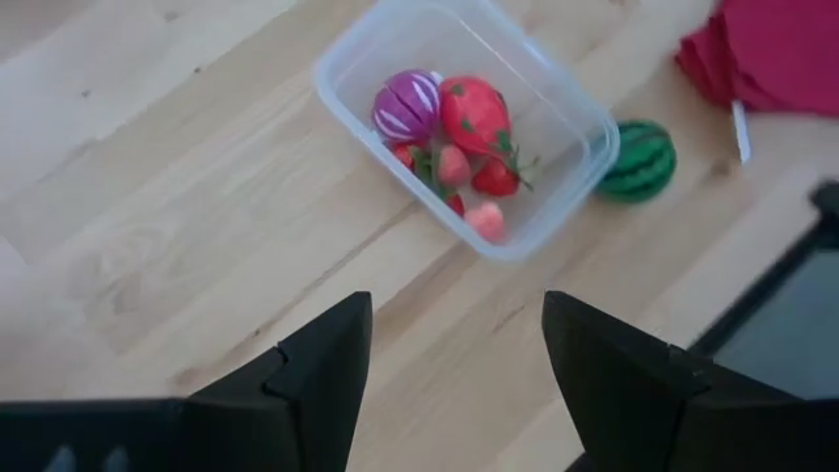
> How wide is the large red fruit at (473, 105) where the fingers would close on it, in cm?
4.8 centimetres
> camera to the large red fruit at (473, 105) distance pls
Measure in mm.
Somewhere near 295 millimetres.
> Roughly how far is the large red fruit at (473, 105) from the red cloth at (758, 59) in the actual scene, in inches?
Roughly 9.5 inches in a straight line.
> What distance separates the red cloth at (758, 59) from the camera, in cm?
Looks like 33.5 centimetres.
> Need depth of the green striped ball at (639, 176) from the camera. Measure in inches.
Somewhere near 11.6 inches.
